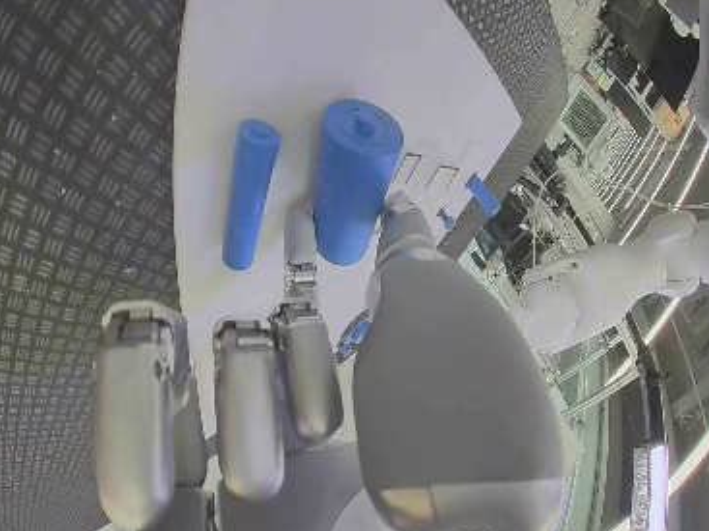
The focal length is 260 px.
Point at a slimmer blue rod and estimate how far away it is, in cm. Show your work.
Location: (250, 190)
Endpoints: (236, 269), (261, 123)
Size in the image = √((261 − 236)² + (269 − 123)²) = 148 px
Actual size ≈ 4.9 cm
Depth = focal length × actual size / size in the image = 260 × 4.9 / 148 = 8.6 cm
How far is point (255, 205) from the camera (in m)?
0.09
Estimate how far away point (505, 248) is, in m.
1.61
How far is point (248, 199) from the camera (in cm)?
8.5
